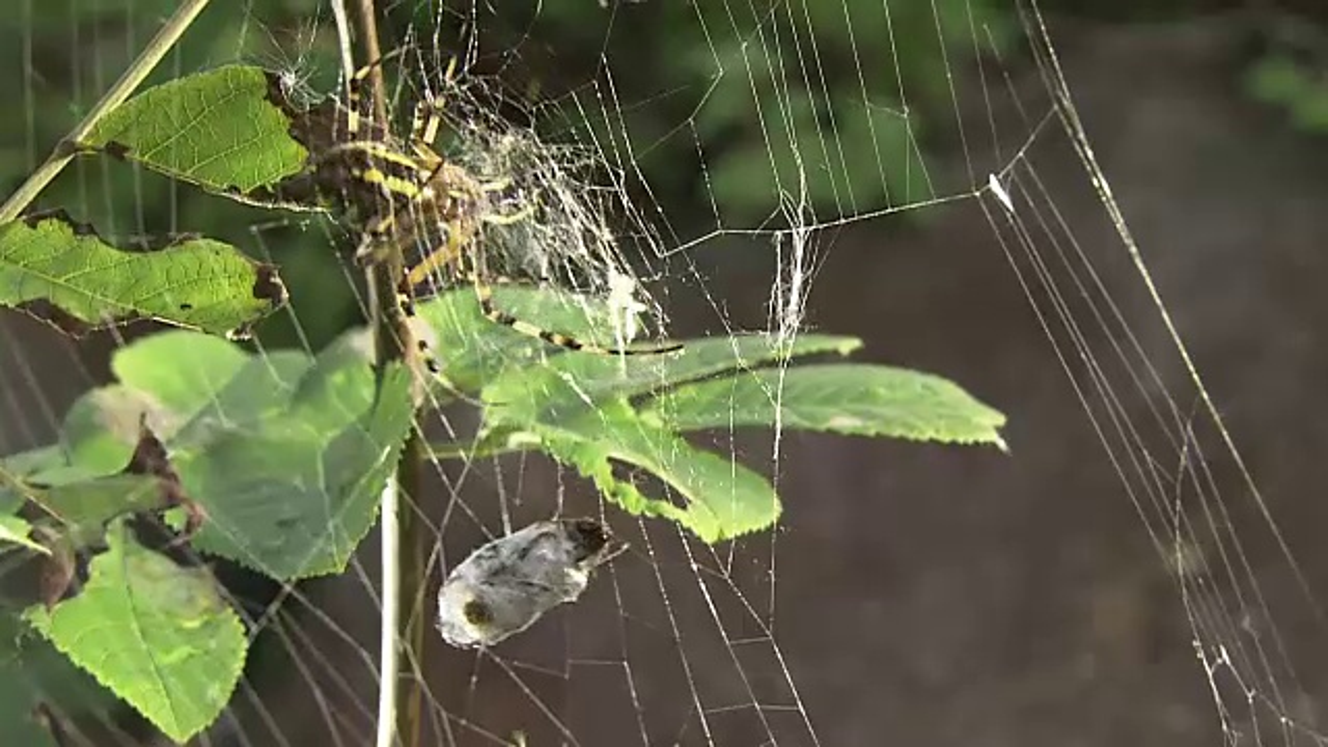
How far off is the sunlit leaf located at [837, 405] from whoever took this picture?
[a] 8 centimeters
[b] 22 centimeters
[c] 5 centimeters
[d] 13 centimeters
b
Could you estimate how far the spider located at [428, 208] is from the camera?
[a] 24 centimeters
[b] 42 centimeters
a
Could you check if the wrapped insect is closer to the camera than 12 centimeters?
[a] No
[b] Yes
a
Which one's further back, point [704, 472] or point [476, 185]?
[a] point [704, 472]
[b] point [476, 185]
b
